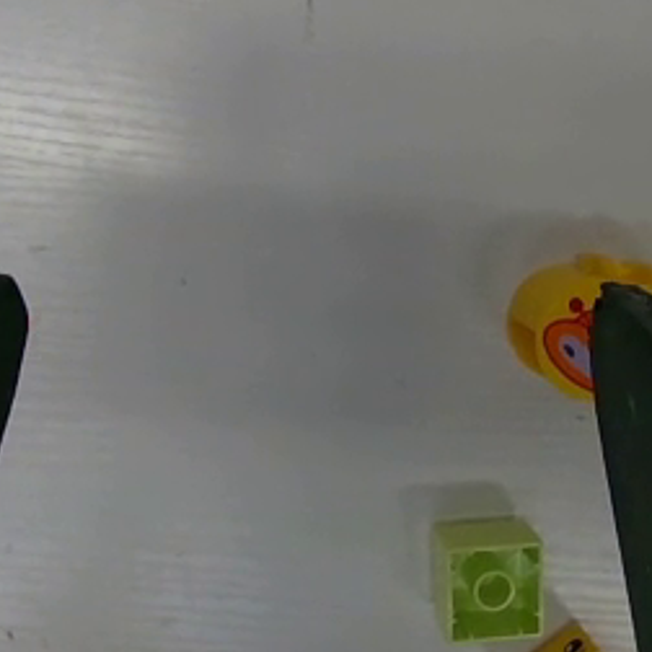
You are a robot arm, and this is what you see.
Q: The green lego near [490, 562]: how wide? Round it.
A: approximately 3 cm
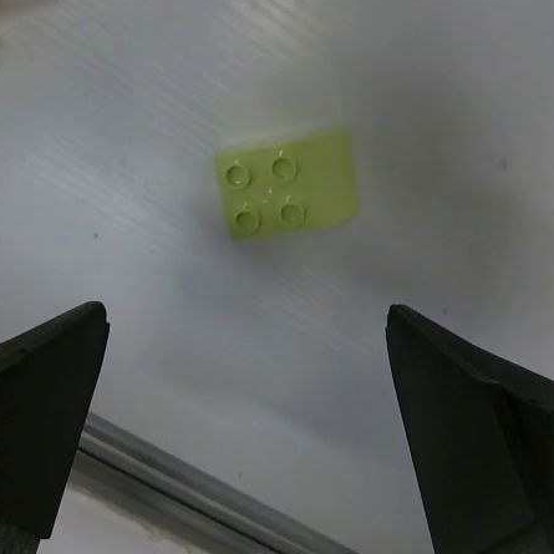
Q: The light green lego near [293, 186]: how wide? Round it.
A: approximately 3 cm
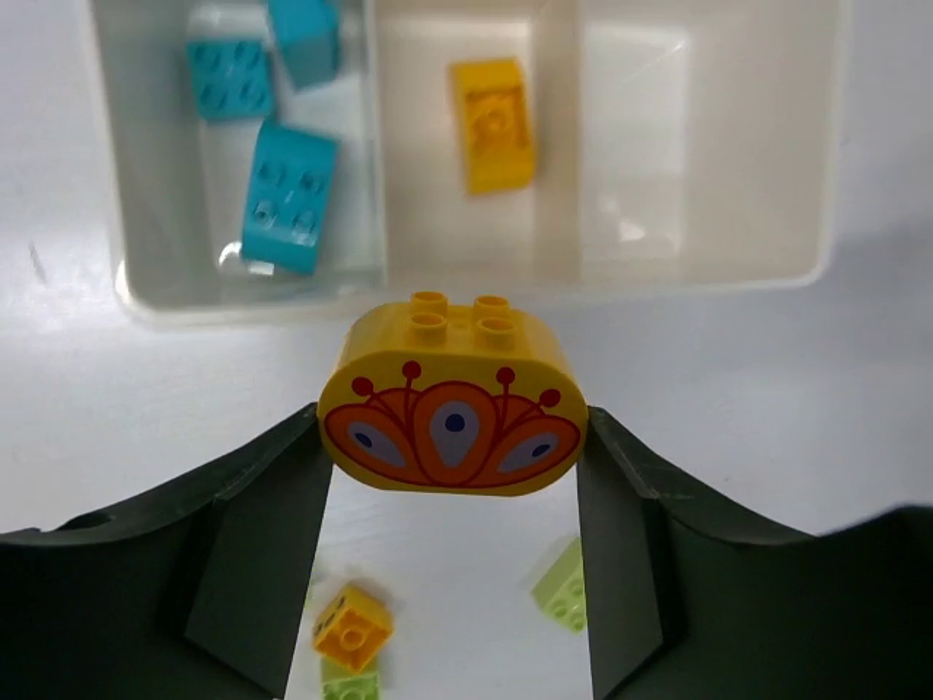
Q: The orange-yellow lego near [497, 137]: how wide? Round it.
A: approximately 3 cm
